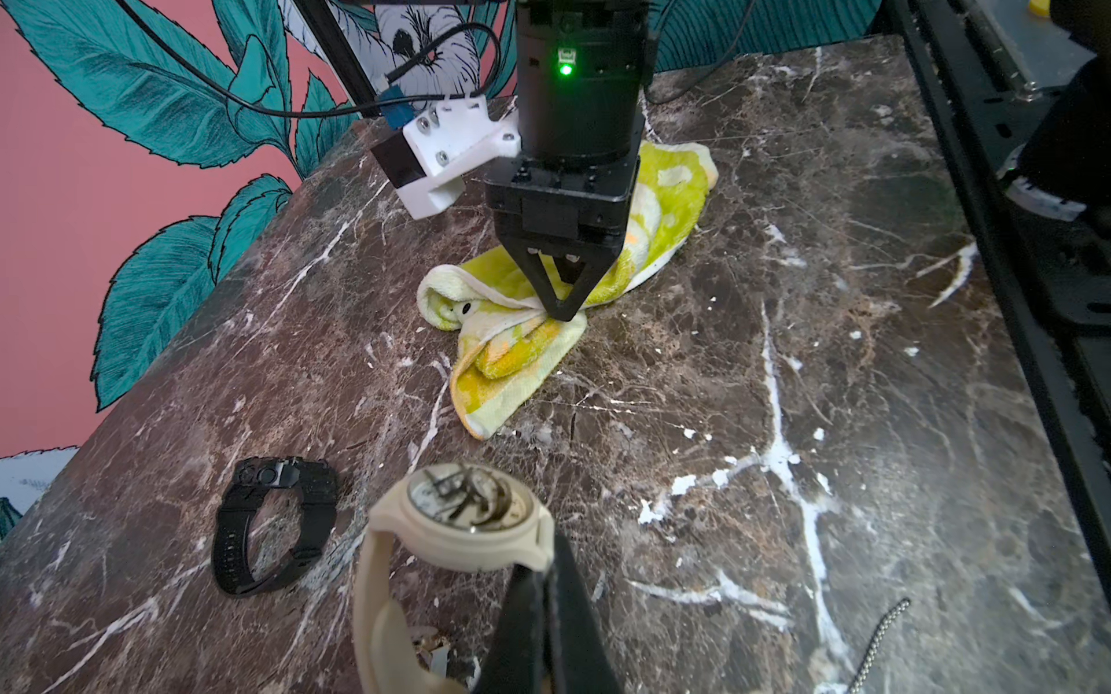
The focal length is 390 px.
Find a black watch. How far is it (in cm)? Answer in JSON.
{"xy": [260, 475], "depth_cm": 23.7}
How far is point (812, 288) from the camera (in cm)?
25.8
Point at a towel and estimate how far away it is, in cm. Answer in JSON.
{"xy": [476, 297], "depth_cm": 29.3}
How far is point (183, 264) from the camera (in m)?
0.479
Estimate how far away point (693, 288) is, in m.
0.284
